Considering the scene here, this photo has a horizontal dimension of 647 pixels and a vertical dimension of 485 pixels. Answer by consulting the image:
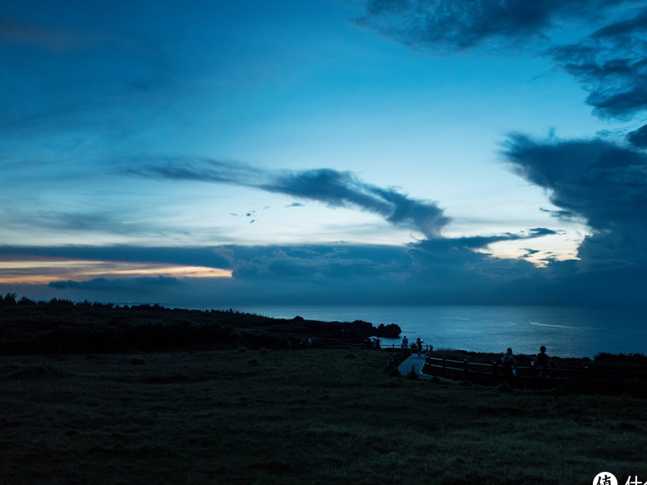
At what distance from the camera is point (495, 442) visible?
12.1m

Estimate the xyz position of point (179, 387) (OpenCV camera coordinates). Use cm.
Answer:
(-652, 659, 2089)

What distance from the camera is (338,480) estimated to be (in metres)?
9.64

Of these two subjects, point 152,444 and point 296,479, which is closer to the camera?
point 296,479

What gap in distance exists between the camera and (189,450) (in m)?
11.7

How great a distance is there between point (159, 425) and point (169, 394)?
18.2 ft

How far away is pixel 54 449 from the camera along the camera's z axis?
11.4 m

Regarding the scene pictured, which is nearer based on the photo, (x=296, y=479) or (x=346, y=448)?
(x=296, y=479)

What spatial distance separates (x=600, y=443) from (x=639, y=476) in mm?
3042

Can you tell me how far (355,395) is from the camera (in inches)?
750

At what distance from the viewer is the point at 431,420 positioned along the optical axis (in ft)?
49.2

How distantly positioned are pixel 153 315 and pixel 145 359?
102 feet

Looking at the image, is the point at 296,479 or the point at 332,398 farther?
the point at 332,398

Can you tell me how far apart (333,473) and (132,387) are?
13.5 meters

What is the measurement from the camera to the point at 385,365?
30.1 metres

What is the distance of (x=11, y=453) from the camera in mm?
10974

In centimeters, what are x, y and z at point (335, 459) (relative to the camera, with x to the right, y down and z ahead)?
(29, 519, 1097)

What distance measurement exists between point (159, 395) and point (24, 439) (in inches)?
277

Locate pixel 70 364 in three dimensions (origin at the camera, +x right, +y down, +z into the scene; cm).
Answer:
(-1481, 720, 2705)

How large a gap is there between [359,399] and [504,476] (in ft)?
29.9

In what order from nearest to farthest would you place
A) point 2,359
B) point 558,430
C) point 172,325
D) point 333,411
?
point 558,430 < point 333,411 < point 2,359 < point 172,325

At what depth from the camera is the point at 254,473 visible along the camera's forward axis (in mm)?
10219

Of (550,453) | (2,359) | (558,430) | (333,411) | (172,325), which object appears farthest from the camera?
(172,325)
